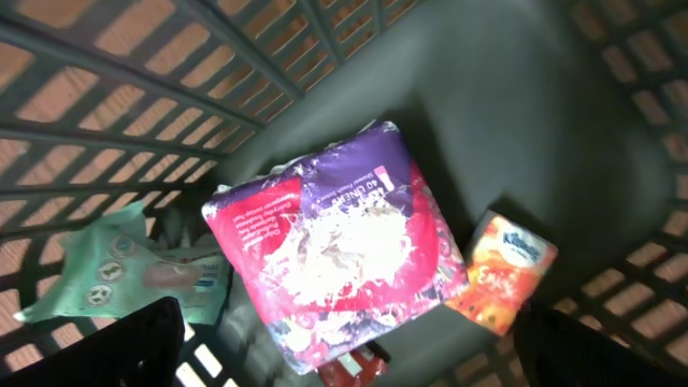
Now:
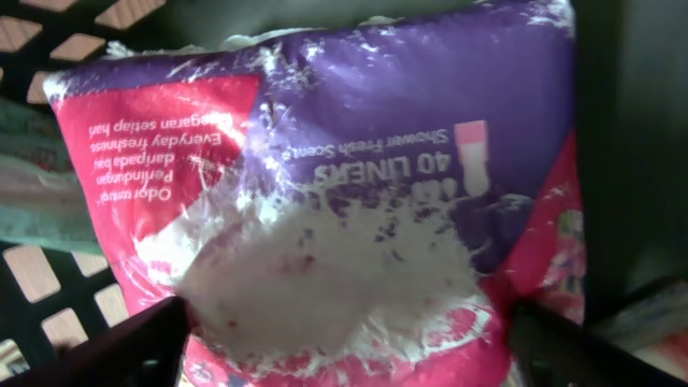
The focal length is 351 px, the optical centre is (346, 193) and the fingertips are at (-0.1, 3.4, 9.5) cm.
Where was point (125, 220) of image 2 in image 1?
[259, 250]
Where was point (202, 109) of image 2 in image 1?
[280, 195]
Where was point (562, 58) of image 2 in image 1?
[398, 138]
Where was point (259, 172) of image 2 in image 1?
[309, 211]
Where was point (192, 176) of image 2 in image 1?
[285, 221]
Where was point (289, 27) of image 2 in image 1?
[294, 157]
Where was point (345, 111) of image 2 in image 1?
[334, 177]
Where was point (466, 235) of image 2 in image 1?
[394, 205]
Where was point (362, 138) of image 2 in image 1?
[344, 184]
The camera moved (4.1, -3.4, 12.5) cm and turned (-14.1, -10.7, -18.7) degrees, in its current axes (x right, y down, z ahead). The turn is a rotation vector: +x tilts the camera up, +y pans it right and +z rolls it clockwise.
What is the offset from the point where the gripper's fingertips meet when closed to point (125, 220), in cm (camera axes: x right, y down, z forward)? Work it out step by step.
Same point in image 1: (259, 250)
Lens distortion: small
With the camera's turn undone = (259, 250) rotated by (14.1, 10.7, 18.7) degrees = (326, 144)
Shift in x = 326 − 125 = 201 px
Pixels from centre = 326 − 346 = -20 px
Depth = (focal length × move right − pixels from centre × move ahead) / shift = (351 × 4.1 − (-20) × 12.5) / 201 = (1439.1 − (-250)) / 201 = 1689.1 / 201 = 8.4 cm
Right of the camera = (x − centre x) × depth / focal length = (125 − 346) × 8.4 / 351 = -5.3 cm
Down from the camera = (y − centre y) × depth / focal length = (220 − 193) × 8.4 / 351 = 0.6 cm
Offset = (right, down, depth) − fingertips = (-5.3, 0.6, 8.4) − (-0.1, 3.4, 9.5) = (-5.2, -2.8, -1.1) cm
Between the fingers? no
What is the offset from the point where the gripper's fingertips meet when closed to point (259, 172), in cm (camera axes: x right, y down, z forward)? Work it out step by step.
Same point in image 1: (309, 211)
Lens distortion: small
With the camera's turn undone = (309, 211) rotated by (14.1, 10.7, 18.7) degrees = (384, 123)
Shift in x = 384 − 259 = 125 px
Pixels from centre = 384 − 346 = 38 px
Depth = (focal length × move right − pixels from centre × move ahead) / shift = (351 × 4.1 − 38 × 12.5) / 125 = (1439.1 − 475) / 125 = 964.1 / 125 = 7.7 cm
Right of the camera = (x − centre x) × depth / focal length = (259 − 346) × 7.7 / 351 = -1.9 cm
Down from the camera = (y − centre y) × depth / focal length = (172 − 193) × 7.7 / 351 = -0.5 cm
Offset = (right, down, depth) − fingertips = (-1.9, -0.5, 7.7) − (-0.1, 3.4, 9.5) = (-1.8, -3.9, -1.8) cm
Between the fingers? no
